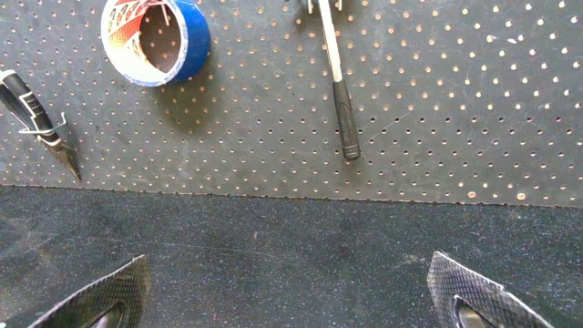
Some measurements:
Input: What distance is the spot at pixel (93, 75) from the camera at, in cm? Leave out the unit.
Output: 36.4
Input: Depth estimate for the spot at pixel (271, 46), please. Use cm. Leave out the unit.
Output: 31.3
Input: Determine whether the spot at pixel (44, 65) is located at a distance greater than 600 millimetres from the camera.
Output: No.
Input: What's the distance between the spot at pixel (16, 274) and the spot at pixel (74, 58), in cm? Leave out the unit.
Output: 25.1
